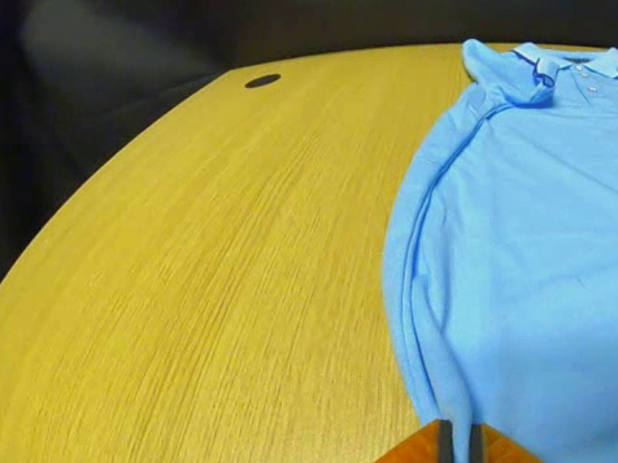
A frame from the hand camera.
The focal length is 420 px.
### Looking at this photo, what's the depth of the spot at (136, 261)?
Approx. 28.7 cm.

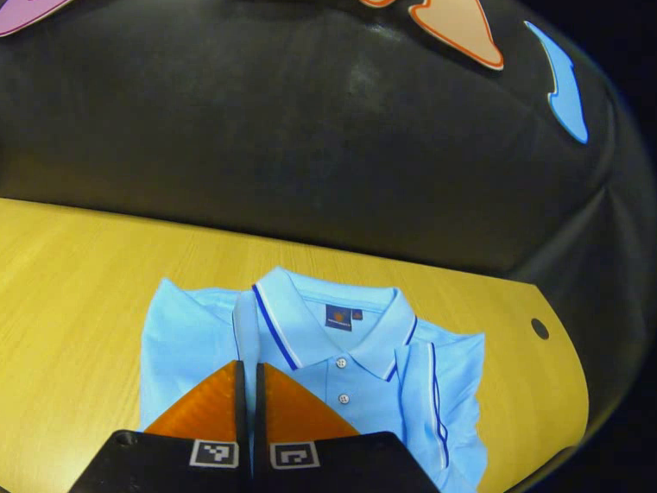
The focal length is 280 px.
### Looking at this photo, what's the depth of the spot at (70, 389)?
Approx. 9.1 cm.

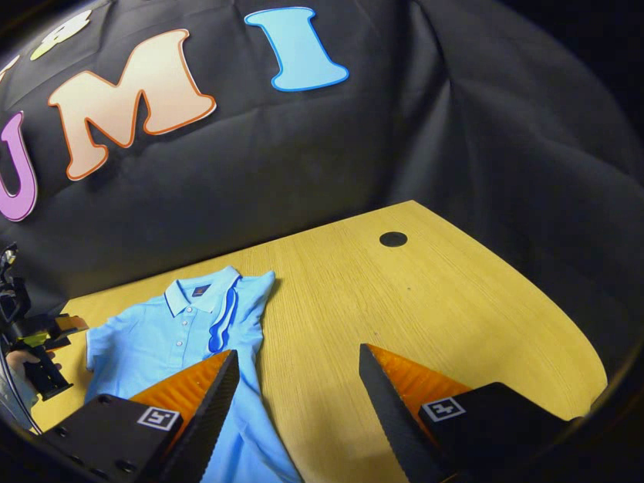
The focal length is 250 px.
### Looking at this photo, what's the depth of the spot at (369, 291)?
Approx. 35.4 cm.

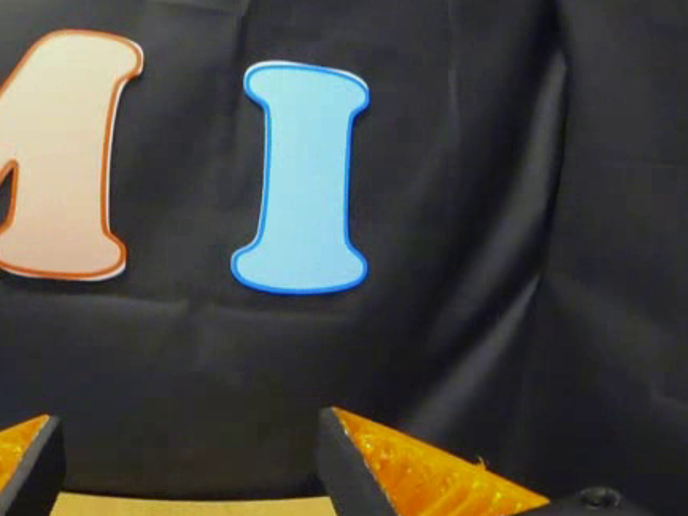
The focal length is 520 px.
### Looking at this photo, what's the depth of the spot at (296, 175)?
Approx. 58.3 cm.

